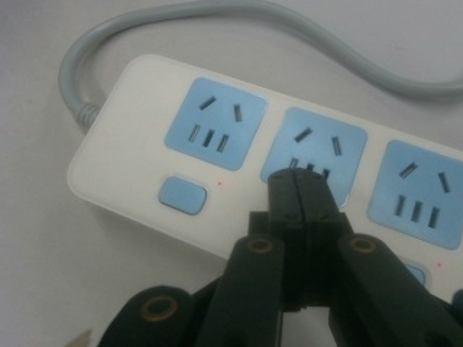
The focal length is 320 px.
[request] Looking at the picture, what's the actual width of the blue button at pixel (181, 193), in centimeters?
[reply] 1.0 centimeters
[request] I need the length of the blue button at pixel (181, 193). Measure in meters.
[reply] 0.017 meters
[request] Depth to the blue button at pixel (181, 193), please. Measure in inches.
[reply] 4.8 inches
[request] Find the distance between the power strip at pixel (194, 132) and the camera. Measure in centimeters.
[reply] 12.8 centimeters
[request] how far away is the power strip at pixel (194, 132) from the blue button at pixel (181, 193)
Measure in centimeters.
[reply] 2.5 centimeters
